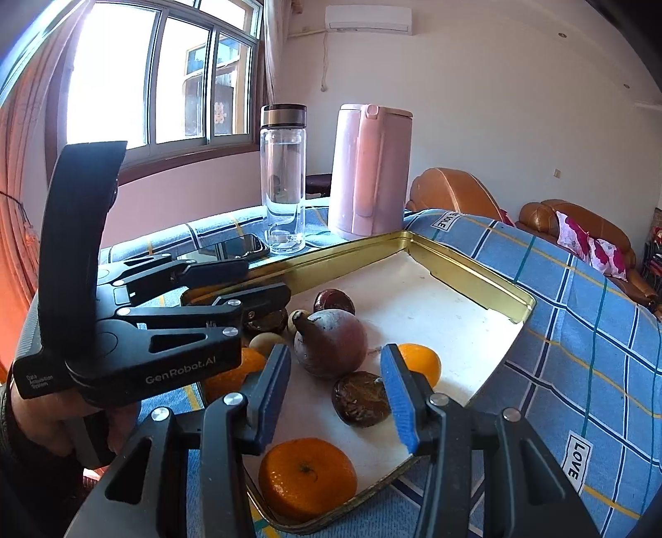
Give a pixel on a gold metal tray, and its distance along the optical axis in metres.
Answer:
[468,271], 0.269 metres

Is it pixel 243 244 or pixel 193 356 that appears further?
pixel 243 244

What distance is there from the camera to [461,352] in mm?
205

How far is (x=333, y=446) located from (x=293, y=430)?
4.5cm

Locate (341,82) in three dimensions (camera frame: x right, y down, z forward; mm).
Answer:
(67, -1890, 1818)

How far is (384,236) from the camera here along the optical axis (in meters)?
0.305

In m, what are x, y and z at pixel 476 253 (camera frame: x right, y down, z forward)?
(0.224, -0.049, 0.354)

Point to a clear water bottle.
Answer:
[284, 178]

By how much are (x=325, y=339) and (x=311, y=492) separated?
95mm

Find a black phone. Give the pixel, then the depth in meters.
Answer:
(232, 248), 0.358 meters

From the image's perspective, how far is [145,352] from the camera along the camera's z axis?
2.95 inches

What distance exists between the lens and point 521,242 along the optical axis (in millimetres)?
328

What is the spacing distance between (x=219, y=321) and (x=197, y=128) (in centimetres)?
181.9

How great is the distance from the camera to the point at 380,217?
0.390 meters

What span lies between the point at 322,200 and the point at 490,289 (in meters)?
0.404

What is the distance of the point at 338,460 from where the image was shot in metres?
0.097

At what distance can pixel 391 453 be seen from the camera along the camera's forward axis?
0.422 ft

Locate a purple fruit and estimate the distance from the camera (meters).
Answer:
(331, 344), 0.157 meters

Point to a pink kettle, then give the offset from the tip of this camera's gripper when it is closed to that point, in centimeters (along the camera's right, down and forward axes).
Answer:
(370,170), offset (4.7, -18.5, 17.5)

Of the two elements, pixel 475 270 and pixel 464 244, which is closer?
pixel 475 270

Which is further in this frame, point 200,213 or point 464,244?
point 200,213

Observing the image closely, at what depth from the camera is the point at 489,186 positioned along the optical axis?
2.025 metres
